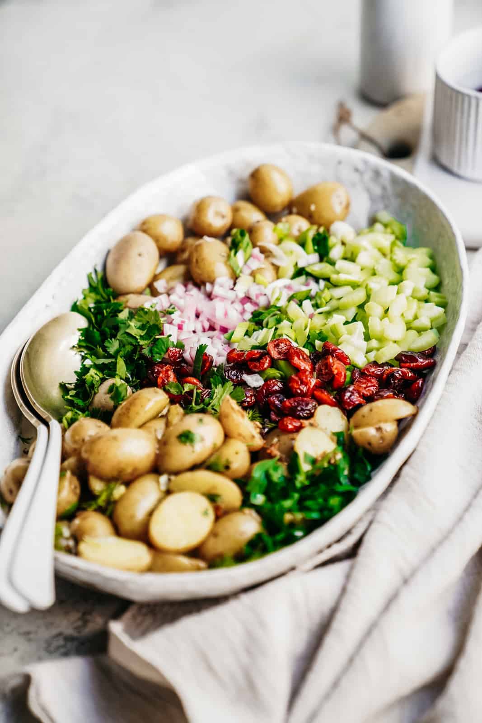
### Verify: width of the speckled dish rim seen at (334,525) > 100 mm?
Yes

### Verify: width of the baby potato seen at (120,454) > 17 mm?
Yes

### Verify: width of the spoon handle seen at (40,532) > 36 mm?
No

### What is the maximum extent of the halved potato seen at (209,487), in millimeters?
Approx. 45 mm

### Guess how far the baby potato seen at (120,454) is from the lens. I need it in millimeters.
Approx. 641 mm

